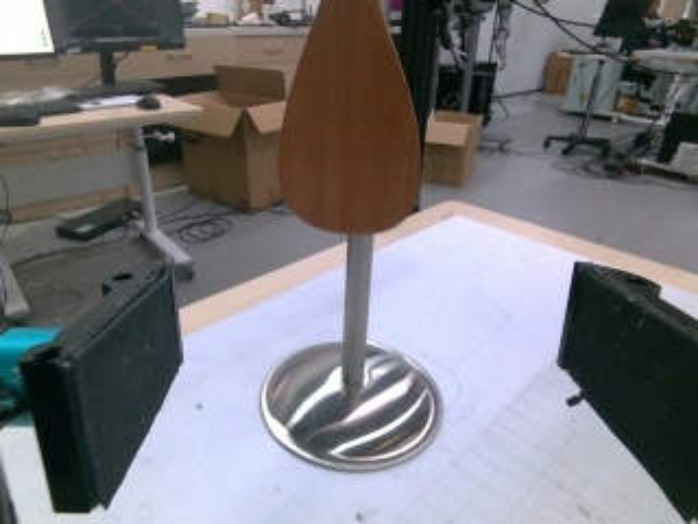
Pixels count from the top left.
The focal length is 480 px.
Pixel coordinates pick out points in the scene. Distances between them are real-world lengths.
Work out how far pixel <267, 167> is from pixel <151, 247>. 2.4 ft
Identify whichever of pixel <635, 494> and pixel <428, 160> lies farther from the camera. pixel <428, 160>
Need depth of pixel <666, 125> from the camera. 10.8 ft
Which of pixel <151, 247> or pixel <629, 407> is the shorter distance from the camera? pixel <629, 407>
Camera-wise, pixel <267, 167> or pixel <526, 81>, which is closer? pixel <267, 167>
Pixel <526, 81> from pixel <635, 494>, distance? 20.9 ft
